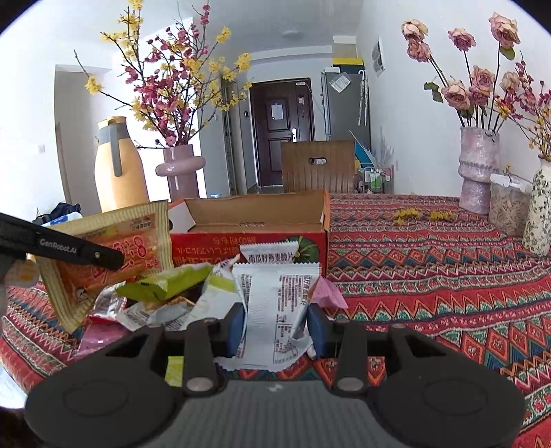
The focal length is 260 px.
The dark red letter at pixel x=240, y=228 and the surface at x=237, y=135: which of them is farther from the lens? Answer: Dark red letter not visible
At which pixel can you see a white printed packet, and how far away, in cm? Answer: x=276, y=310, 14cm
